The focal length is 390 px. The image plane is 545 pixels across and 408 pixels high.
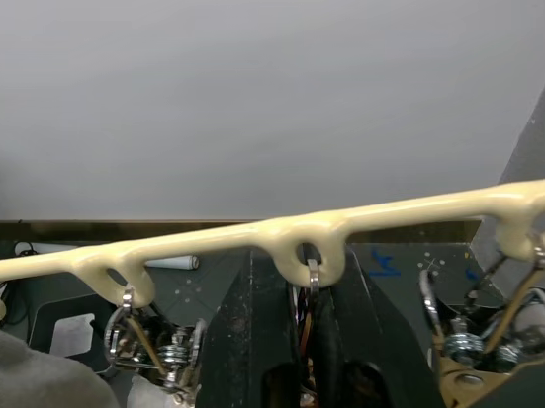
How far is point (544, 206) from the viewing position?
0.221 feet

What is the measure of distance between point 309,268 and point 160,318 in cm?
3.1

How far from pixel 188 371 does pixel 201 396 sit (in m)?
0.02

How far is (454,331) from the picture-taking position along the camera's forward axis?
94 mm

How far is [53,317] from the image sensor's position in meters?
0.94

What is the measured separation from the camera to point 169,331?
3.04 inches

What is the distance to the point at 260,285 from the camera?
0.07 m

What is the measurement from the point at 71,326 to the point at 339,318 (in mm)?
1033

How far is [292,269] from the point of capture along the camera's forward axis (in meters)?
0.07

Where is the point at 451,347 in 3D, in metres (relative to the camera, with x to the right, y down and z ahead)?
(0.042, 0.034, 0.093)

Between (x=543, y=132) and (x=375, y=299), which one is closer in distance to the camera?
(x=375, y=299)

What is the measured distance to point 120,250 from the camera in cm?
7.6

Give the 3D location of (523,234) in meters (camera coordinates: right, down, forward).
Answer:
(0.046, 0.006, 0.071)

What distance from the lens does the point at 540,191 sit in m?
0.07

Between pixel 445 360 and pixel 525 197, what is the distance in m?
0.05

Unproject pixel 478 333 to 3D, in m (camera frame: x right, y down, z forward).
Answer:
(0.048, 0.031, 0.092)

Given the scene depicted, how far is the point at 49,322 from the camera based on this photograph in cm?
92.9

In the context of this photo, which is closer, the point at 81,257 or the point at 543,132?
the point at 81,257

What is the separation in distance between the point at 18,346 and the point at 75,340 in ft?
2.82
